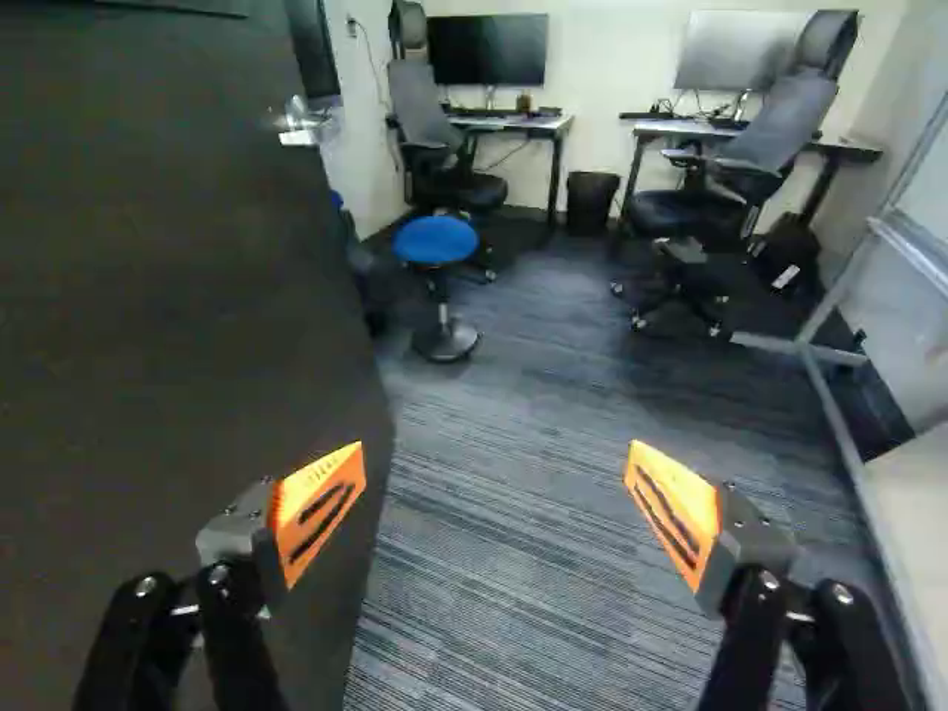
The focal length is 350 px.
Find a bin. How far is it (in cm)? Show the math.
Position in the image: (593, 200)
Opposite edges: (568, 202), (611, 205)
Size in the image = √((611 - 568)² + (205 - 202)²) = 43 px
Actual size ≈ 30.4 cm
Depth = focal length · actual size / size in the image = 350 · 30.4 / 43 = 247.4 cm
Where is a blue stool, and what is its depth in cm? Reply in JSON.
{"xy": [434, 239], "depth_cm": 133.5}
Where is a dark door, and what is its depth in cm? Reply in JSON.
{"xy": [165, 325], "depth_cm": 36.4}
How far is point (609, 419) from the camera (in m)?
1.37
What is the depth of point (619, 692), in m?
0.79
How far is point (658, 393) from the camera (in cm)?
146.2
